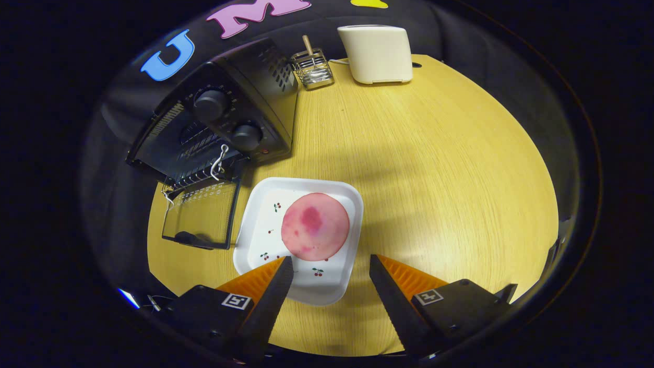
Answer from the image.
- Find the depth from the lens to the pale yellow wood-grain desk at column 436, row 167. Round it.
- 18 centimetres.
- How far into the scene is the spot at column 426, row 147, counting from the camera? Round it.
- 20 centimetres.
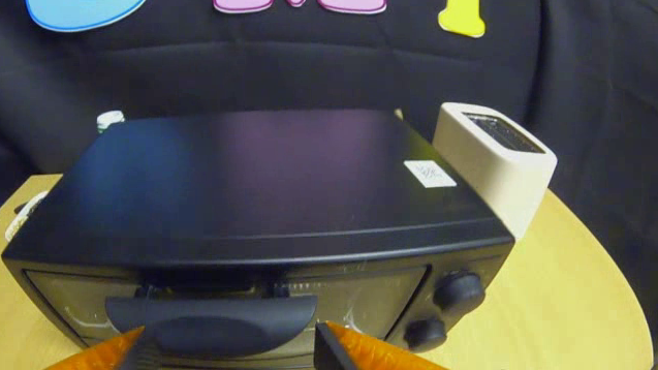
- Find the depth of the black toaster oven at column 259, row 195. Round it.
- 20 centimetres.
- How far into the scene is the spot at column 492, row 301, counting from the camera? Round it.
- 35 centimetres.
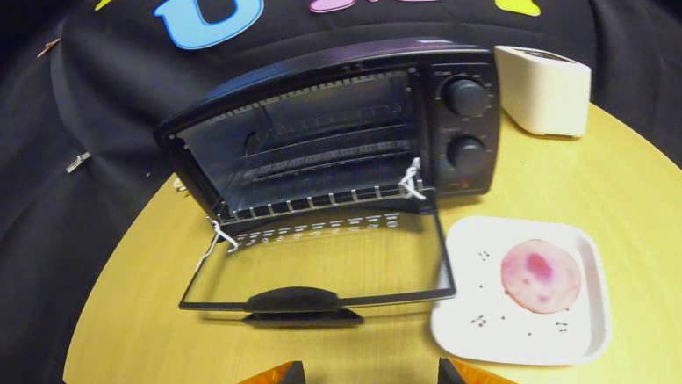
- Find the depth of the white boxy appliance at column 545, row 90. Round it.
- 33 centimetres.
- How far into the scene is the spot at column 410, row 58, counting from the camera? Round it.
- 21 centimetres.
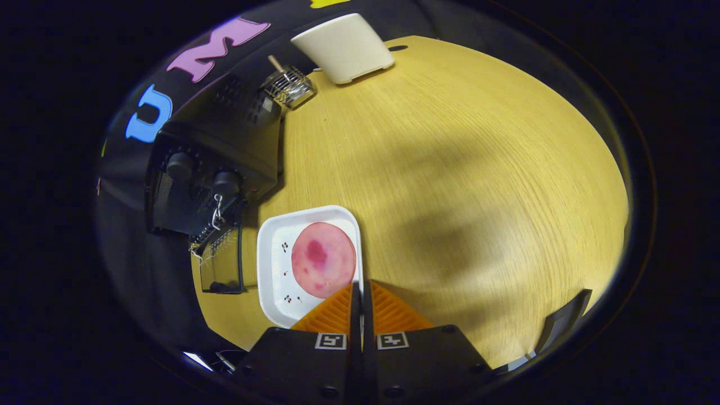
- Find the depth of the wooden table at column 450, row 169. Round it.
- 15 centimetres.
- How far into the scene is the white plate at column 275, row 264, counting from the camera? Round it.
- 21 centimetres.
